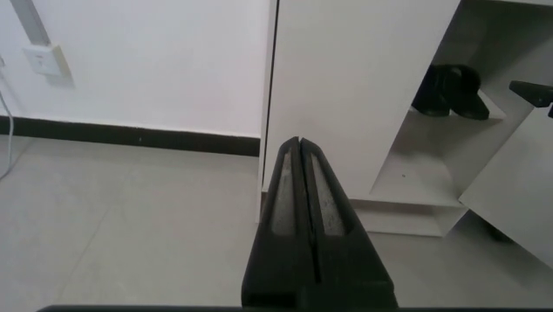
Camera-to-pixel (519, 132) range?
1. 25.6cm
2. 36.5cm
2
Camera-to-pixel (108, 170) range?
1. 89.5cm
2. 213.1cm
3. 58.0cm
4. 138.1cm
3
Camera-to-pixel (172, 83) range?
1. 18.6cm
2. 37.9cm
3. 26.6cm
4. 54.1cm
4
Camera-to-pixel (37, 284) range?
1. 78.2cm
2. 43.6cm
2
Camera-to-pixel (544, 290) range?
1. 72.8cm
2. 50.4cm
3. 34.9cm
2
Camera-to-pixel (56, 202) range?
1. 84.3cm
2. 52.6cm
2
How far back from the lens is pixel (457, 253)?
1. 84.7cm
2. 209.4cm
3. 133.2cm
4. 53.9cm
4
Please estimate how far pixel (108, 170) lies from pixel (56, 202).
1. 5.2cm
2. 10.3cm
2
